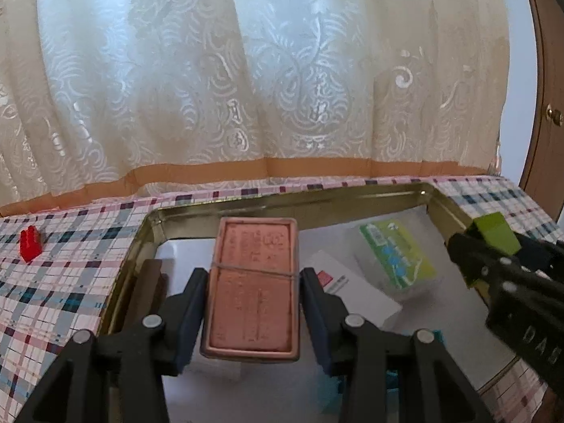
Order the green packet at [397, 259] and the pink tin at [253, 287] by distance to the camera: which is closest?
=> the pink tin
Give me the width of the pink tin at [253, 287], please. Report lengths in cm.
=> 4 cm
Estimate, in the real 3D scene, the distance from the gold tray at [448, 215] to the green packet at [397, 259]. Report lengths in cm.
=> 10 cm
